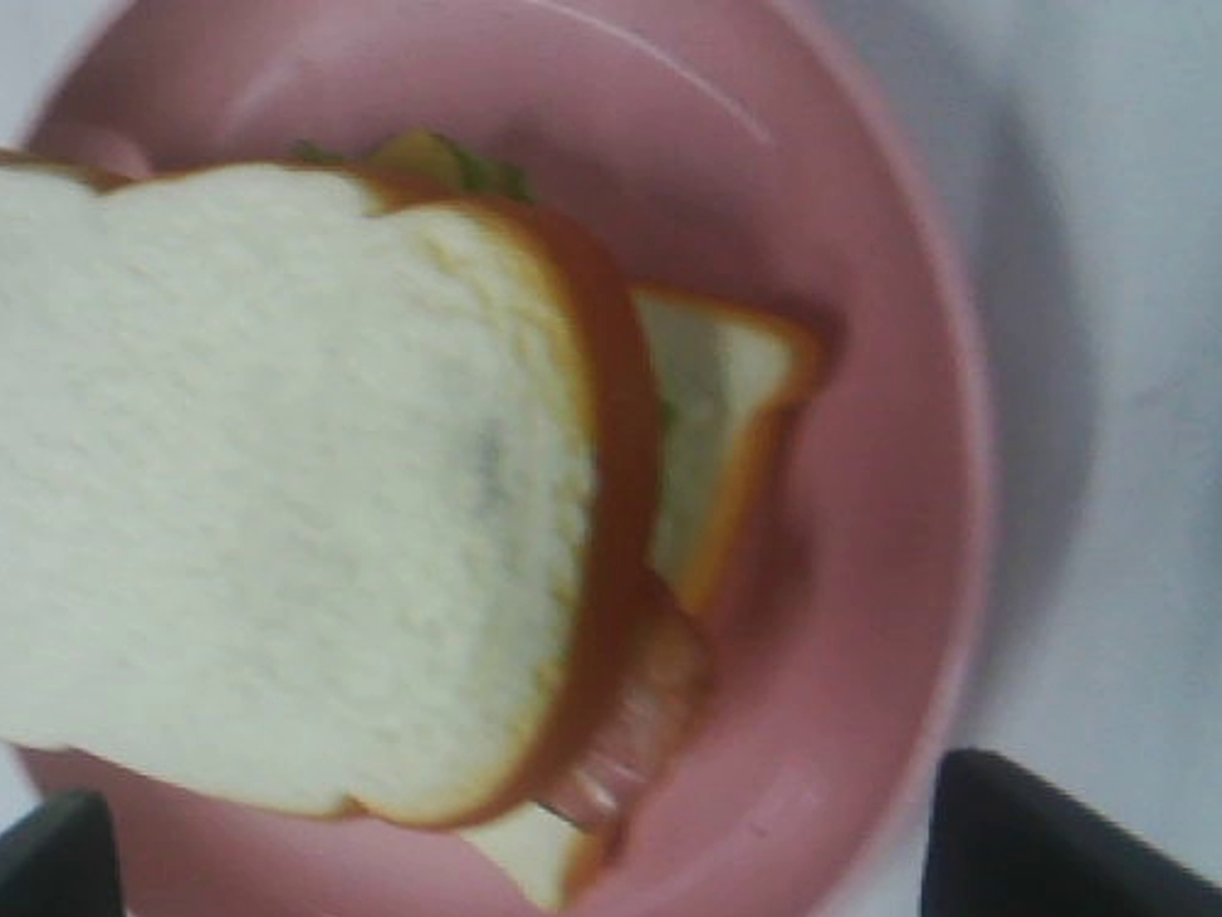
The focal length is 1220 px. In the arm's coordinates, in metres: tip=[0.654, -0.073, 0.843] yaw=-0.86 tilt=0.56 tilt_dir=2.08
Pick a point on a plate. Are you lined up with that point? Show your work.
Plate: at (712, 135)
Spot straight below the gripper: (798, 604)
Gap right in the picture ≈ -0.020 m
Gap up in the picture ≈ 0.073 m
Picture right, in the arm's axes = (cos(yaw), sin(yaw)) = (cos(-0.86), sin(-0.86)) = (0.652, -0.758)
Picture up, in the arm's axes = (-sin(yaw), cos(yaw)) = (0.758, 0.652)
Move = gap right · picture right + gap up · picture up = -0.020 · (0.652, -0.758) + 0.073 · (0.758, 0.652) = (0.042, 0.063) m
Goal = tip + move = (0.654, -0.073) + (0.042, 0.063) = (0.696, -0.010) m
Distance to move = √(0.042² + 0.063²) = 0.076 m
Lined up (within 0.02 m)? 0.076 ≥ 0.02, so no
